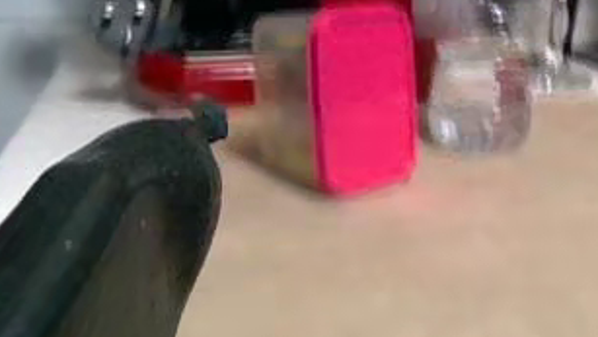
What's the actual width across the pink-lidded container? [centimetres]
Roughly 7.5 cm
